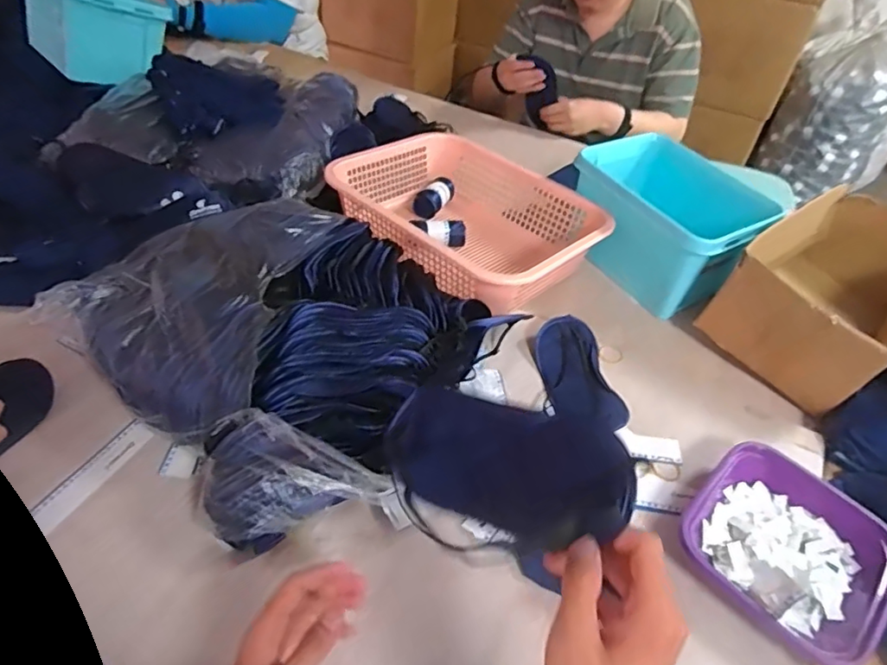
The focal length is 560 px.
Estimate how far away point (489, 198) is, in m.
0.832
